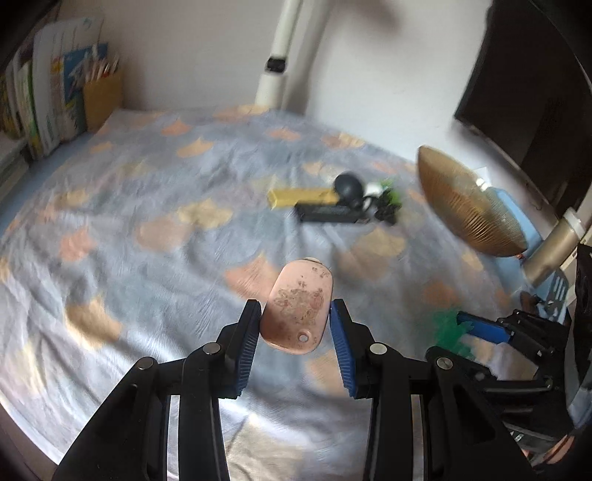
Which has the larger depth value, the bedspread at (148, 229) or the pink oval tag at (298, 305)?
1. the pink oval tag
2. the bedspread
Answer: 2
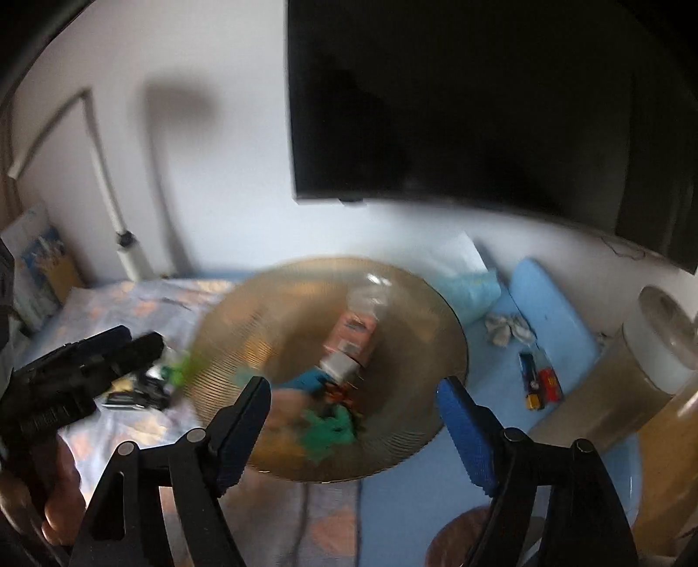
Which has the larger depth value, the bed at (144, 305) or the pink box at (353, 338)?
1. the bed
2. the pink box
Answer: 1
